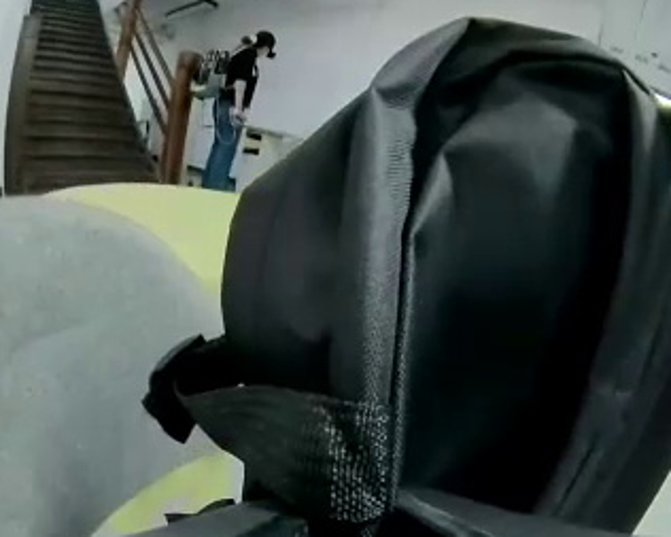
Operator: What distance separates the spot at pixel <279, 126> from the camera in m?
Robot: 3.80 m.
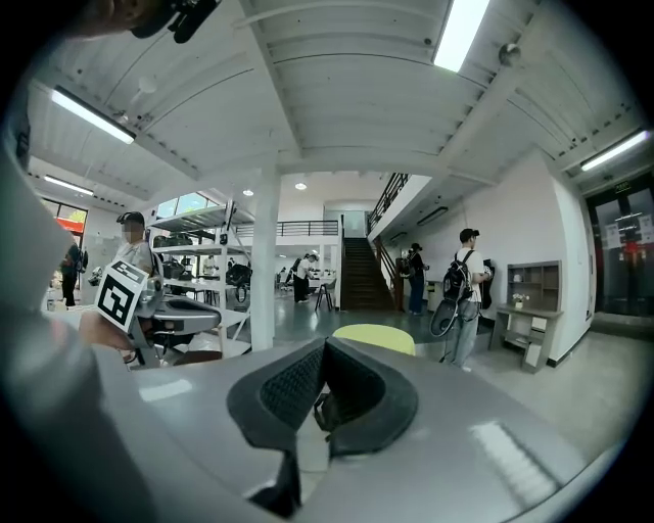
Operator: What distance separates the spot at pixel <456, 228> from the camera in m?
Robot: 2.98 m.
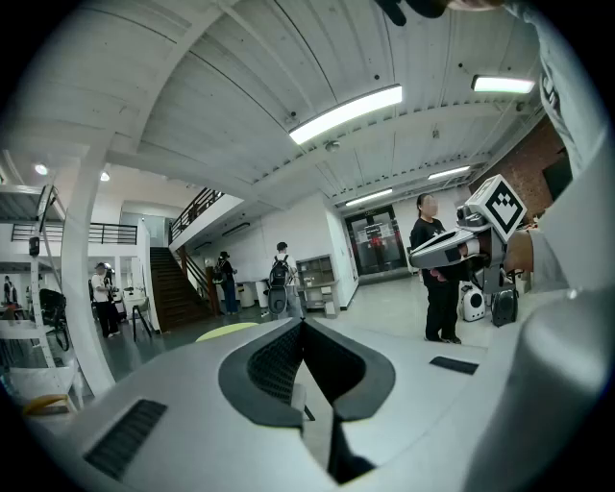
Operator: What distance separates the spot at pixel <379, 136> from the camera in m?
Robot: 1.79 m.
